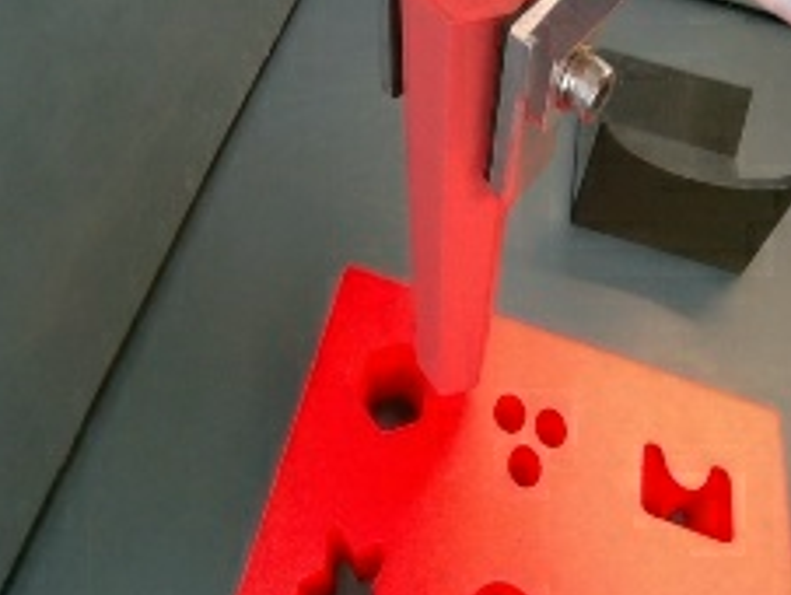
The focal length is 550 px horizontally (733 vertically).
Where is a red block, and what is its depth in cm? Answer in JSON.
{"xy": [617, 512], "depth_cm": 24.6}
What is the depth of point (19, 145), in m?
0.28
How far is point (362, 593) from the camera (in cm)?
26.6
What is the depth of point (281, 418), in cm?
30.8
